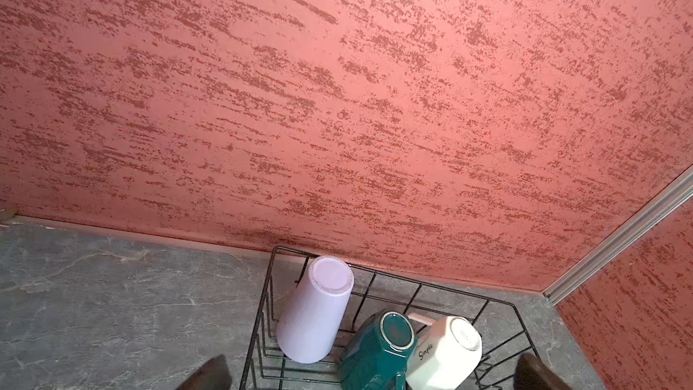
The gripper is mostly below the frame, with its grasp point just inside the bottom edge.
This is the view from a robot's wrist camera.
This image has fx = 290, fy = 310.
[request] remaining fingertip advance to the lavender tumbler in metres? Return JSON.
[reply] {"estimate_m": 0.193}
[request] If I wanted my jaws lined up with the lavender tumbler, how far would I slide sideways in metres? Return JSON. Use signs: + is right.
[reply] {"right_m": -0.062}
[request] Relative to my fingertips, how far to the side is the dark teal cup in metres? Return JSON. Positive means right.
[reply] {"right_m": 0.012}
[request] Along the line the hand is pointing, how far ahead of the fingertips does the dark teal cup lie in metres? Return JSON.
[reply] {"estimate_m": 0.173}
